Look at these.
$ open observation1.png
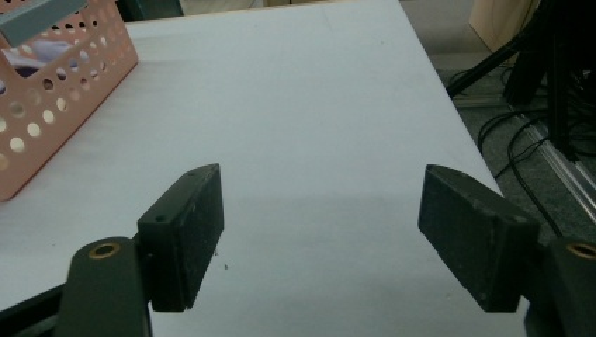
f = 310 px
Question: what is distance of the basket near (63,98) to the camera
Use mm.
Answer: 219 mm

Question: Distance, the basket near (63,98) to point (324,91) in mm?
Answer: 189 mm

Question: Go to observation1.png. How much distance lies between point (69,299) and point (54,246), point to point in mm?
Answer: 138 mm

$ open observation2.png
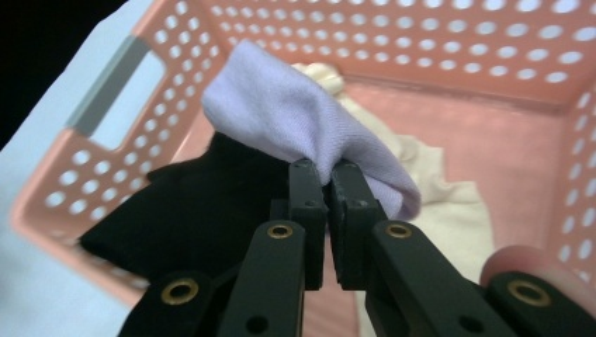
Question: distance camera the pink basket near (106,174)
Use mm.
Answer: 215 mm

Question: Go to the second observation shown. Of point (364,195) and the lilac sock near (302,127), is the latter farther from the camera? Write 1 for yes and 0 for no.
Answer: 1

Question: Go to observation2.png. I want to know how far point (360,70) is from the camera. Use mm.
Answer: 237 mm

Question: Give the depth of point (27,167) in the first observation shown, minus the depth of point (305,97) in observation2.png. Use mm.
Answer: 79 mm

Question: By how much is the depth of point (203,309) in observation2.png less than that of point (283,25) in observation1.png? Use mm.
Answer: 283 mm

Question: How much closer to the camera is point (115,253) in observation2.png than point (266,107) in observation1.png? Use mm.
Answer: 82 mm

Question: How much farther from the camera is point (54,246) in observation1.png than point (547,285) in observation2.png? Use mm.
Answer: 103 mm

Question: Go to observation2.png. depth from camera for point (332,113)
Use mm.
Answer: 108 mm

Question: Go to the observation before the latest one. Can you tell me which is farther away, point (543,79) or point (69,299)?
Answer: point (543,79)

